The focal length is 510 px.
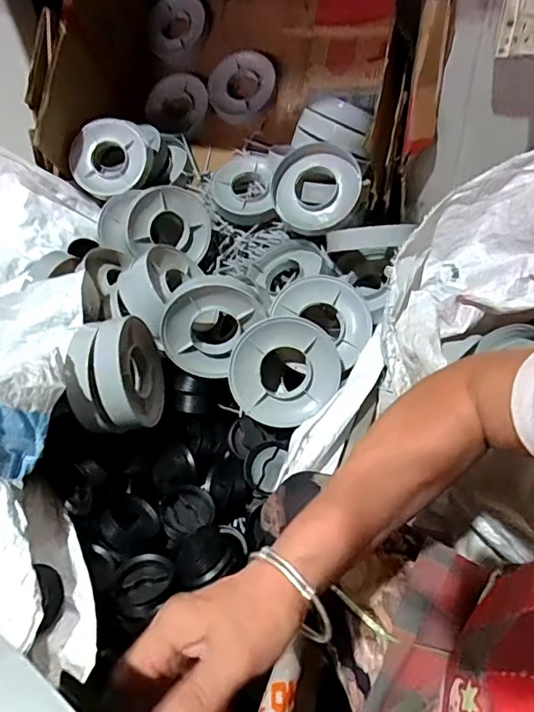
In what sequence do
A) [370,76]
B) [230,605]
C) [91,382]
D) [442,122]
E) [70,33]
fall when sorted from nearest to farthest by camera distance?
1. [230,605]
2. [91,382]
3. [442,122]
4. [70,33]
5. [370,76]

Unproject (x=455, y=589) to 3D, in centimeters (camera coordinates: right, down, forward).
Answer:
(17.2, 21.4, 47.0)

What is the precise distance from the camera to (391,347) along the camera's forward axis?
68.3 cm

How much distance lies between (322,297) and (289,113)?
2.054 feet

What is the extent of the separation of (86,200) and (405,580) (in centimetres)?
99.8

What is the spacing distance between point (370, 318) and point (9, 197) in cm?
81.4

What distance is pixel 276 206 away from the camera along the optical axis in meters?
0.938

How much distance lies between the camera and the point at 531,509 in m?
0.580

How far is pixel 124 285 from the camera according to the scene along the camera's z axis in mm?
832

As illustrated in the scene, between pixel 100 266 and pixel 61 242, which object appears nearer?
pixel 100 266

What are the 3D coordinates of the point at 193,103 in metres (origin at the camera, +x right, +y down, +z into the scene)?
(-0.181, -0.625, 1.269)

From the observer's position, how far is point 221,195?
1.117 meters

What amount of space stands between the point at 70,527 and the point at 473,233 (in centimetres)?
70.8

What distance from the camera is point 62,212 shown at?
1.125 m

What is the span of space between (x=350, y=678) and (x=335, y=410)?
0.338 meters

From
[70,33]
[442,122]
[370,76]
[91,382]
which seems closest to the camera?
[91,382]

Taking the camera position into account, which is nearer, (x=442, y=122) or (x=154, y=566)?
(x=154, y=566)

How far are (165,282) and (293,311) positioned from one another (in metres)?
0.209

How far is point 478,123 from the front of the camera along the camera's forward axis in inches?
34.27

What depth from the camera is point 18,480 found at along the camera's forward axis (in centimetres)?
62.4

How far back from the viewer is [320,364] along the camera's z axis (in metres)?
0.746

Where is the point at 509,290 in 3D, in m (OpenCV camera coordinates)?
(0.328, -0.088, 0.693)
